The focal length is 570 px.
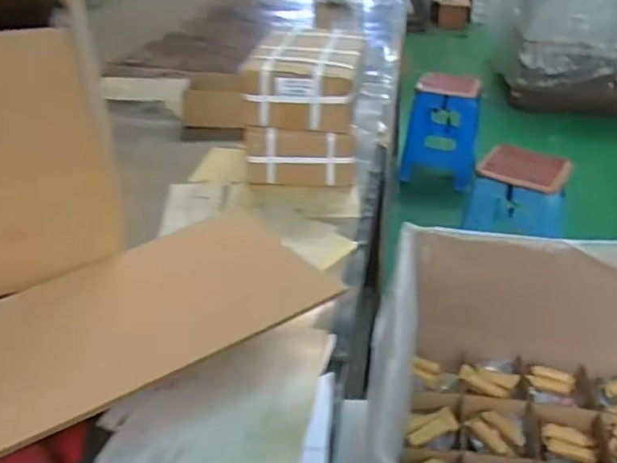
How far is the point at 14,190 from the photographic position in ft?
3.03

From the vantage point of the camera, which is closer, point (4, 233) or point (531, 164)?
point (4, 233)

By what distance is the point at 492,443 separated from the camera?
2.505 feet

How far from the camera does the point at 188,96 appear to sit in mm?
1354

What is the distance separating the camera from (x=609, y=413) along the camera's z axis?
0.80 m

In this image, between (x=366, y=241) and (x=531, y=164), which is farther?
(x=531, y=164)

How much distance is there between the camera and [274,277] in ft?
2.46

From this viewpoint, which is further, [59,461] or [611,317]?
[611,317]

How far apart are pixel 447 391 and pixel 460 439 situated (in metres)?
0.09

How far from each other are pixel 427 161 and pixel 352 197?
1.66 meters

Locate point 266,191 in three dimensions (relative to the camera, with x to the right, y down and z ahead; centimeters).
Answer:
(-8.3, -7.9, 113.0)

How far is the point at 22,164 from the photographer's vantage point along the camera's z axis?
923mm

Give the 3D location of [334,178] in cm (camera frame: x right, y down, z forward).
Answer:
(5.2, -10.5, 113.1)

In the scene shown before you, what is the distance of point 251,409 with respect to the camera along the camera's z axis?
69.0 centimetres

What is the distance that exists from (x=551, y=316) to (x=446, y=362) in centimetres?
17.8

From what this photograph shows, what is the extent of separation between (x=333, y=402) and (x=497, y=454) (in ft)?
0.81

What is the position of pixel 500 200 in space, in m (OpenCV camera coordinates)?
(0.665, -0.107, 1.949)

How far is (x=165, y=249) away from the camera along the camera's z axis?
2.478ft

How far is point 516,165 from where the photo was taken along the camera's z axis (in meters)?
1.96

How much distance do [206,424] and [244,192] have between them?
551 mm

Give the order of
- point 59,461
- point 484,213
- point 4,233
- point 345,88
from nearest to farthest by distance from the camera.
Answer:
point 59,461
point 4,233
point 345,88
point 484,213

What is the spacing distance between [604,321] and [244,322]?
0.53 m

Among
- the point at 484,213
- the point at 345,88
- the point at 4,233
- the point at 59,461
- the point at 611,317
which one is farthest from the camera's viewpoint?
the point at 484,213
